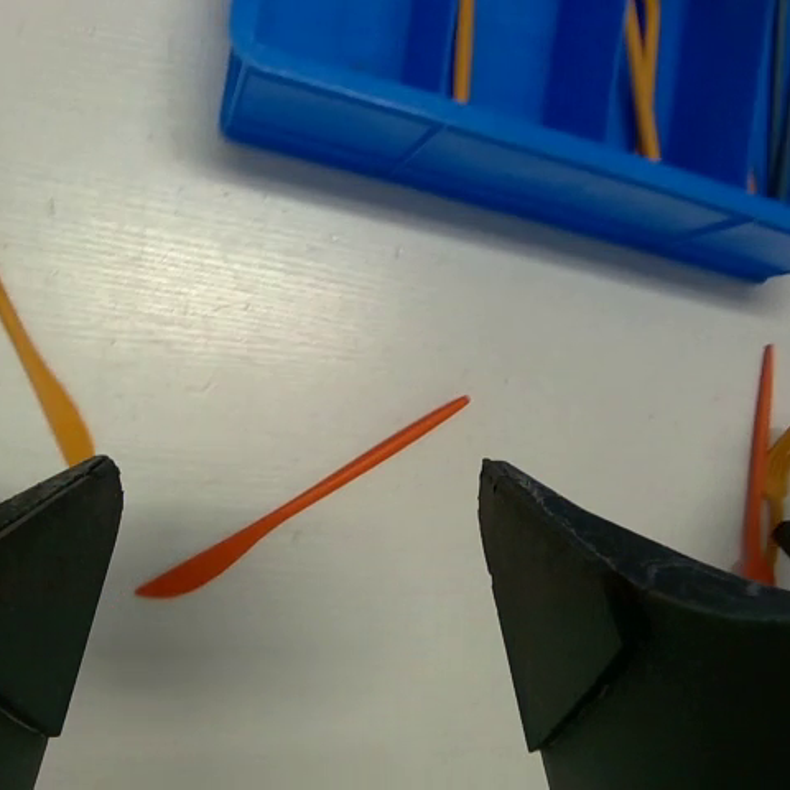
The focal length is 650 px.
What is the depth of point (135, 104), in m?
0.295
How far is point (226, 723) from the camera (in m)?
0.309
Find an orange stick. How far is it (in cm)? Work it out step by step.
Pixel: (213, 560)
Endpoints: (154, 597), (436, 427)
Size in pixels = sqrt((436 - 154)^2 + (597 - 427)^2) = 329 px
True size ≈ 16.1 cm
Depth = focal length * true size / size in pixels = 650 * 16.1 / 329 = 31.8 cm
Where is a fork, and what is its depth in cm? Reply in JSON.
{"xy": [784, 453], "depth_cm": 39.4}
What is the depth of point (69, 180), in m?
0.288
